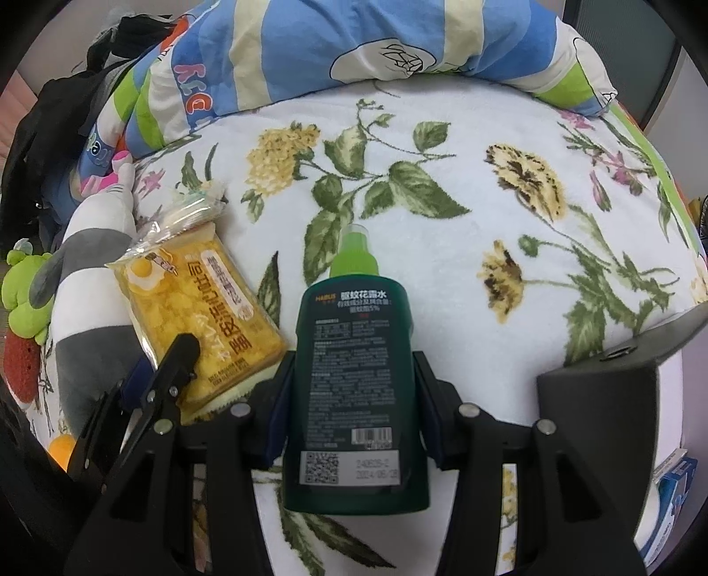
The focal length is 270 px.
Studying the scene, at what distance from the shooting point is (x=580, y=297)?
0.156 m

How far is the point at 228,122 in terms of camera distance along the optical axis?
0.293 metres

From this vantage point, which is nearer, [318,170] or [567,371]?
[567,371]

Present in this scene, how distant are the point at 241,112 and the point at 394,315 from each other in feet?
1.162

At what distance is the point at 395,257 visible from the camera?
192mm

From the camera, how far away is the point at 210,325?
0.521 ft

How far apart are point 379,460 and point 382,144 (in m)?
0.248

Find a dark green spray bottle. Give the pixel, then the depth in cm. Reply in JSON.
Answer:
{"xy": [354, 319], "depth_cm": 11.1}

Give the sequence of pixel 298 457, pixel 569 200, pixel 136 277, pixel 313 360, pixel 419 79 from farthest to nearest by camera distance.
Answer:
pixel 419 79 > pixel 569 200 > pixel 136 277 > pixel 313 360 > pixel 298 457

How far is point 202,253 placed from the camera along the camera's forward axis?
0.625ft

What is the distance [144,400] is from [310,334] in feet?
0.298

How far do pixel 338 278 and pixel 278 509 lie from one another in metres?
0.175

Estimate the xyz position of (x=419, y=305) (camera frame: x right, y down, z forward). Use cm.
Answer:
(4.3, 1.2, 17.8)

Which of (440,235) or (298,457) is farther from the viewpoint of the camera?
(440,235)

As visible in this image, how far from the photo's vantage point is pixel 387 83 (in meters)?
0.263

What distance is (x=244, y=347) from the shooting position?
0.162 meters

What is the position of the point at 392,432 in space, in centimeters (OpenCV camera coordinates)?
(1.2, 4.8, 8.0)

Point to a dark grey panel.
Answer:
[620, 390]

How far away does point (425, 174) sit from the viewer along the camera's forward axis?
0.213m
